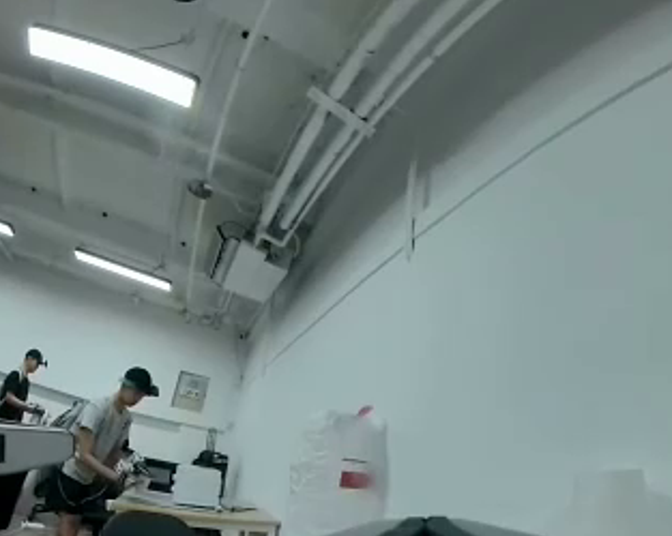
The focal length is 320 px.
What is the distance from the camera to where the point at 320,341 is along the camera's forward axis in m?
2.17

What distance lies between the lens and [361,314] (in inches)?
67.78

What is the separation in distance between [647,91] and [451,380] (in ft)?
3.47

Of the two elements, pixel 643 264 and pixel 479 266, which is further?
pixel 479 266

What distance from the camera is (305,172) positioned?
2.37 m

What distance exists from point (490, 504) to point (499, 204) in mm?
947

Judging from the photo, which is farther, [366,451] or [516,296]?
[366,451]

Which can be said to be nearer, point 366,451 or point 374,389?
point 366,451

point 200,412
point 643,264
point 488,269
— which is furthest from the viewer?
point 200,412

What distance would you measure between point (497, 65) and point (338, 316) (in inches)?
67.67

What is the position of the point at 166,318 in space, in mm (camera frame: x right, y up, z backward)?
(-2683, -682, -5102)

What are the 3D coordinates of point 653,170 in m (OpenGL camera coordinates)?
(0.714, 0.288, -0.554)

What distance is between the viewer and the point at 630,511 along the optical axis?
0.24 metres

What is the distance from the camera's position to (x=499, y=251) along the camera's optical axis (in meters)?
0.94

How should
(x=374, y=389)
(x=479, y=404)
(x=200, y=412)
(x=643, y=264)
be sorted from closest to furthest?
(x=643, y=264)
(x=479, y=404)
(x=374, y=389)
(x=200, y=412)

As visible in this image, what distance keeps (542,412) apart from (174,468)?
8.669 ft

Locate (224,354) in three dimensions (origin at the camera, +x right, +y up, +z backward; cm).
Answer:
(-185.0, -133.3, -526.7)

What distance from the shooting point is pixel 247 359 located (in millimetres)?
5096

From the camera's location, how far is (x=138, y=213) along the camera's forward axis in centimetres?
392.4

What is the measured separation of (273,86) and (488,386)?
2.79 metres

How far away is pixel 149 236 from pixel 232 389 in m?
2.56

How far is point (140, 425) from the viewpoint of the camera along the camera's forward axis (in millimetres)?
4272

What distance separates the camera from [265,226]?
2.79 meters
